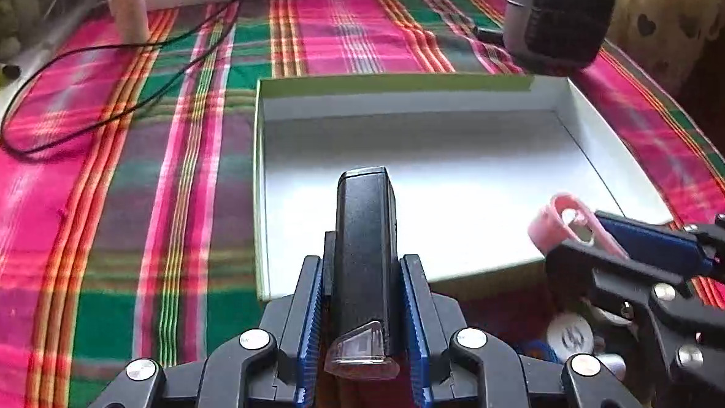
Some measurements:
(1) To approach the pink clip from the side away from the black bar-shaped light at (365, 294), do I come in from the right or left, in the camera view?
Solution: Right.
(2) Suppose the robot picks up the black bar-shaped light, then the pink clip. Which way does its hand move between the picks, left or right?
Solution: Right.
